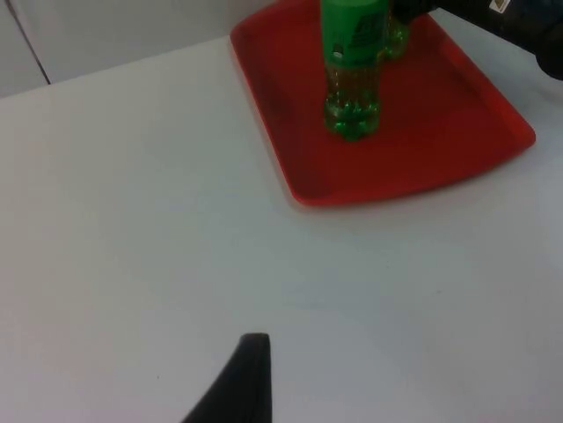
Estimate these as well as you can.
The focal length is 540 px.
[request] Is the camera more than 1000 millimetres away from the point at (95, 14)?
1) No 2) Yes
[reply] 1) No
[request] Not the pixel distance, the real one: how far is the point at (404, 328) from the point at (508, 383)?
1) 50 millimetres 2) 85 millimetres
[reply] 2) 85 millimetres
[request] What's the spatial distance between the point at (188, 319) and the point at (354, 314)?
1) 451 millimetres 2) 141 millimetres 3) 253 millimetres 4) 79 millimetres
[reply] 2) 141 millimetres
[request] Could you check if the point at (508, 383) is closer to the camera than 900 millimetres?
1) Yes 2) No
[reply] 1) Yes
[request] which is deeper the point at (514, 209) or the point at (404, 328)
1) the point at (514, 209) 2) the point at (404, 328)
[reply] 1) the point at (514, 209)
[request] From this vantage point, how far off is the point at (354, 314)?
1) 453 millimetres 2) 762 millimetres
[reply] 1) 453 millimetres
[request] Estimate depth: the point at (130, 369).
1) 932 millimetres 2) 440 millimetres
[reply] 2) 440 millimetres
